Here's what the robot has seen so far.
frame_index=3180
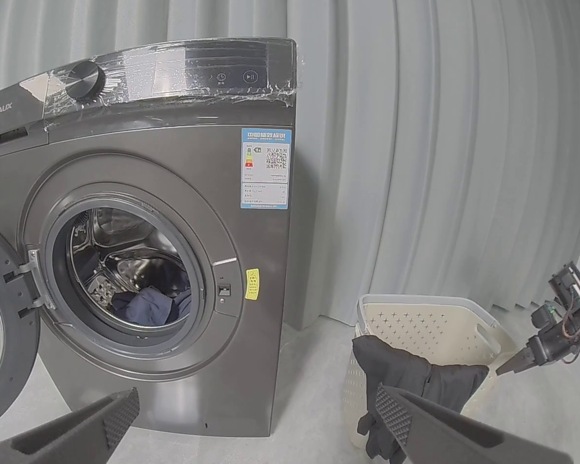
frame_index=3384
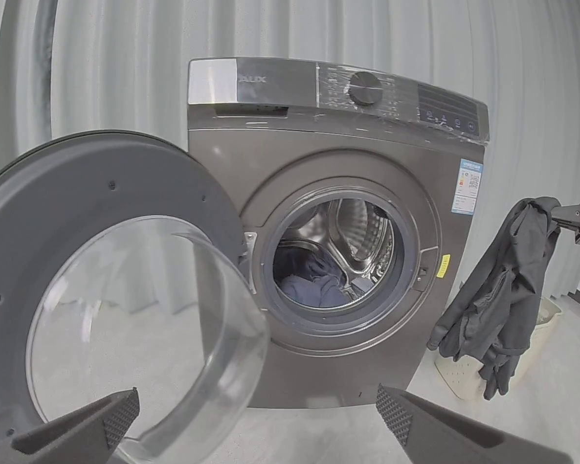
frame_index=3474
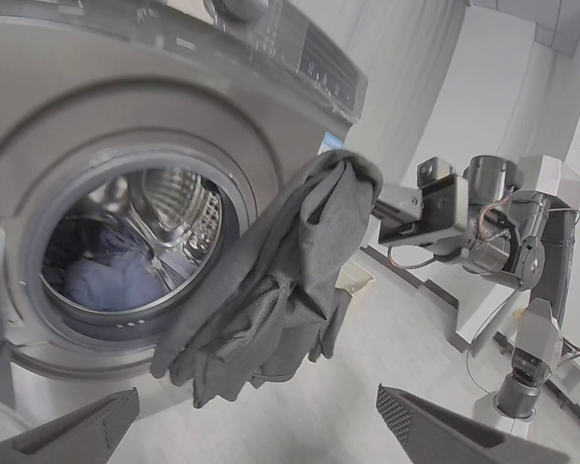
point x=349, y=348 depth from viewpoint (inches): 42.8
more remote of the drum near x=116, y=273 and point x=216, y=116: drum near x=116, y=273
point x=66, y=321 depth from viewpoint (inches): 9.7
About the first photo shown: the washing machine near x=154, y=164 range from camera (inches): 12.8
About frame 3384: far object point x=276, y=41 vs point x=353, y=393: point x=276, y=41
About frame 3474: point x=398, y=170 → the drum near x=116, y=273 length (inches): 91.1
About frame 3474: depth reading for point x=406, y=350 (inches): 50.3
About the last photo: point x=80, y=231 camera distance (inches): 19.2
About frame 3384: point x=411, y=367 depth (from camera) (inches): 24.6
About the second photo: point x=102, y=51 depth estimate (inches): 26.1
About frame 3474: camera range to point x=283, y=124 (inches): 13.1
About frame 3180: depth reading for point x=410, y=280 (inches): 43.9
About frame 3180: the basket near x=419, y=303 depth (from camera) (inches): 26.6
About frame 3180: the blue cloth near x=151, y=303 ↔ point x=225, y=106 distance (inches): 20.2
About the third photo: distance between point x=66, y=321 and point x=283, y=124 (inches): 15.6
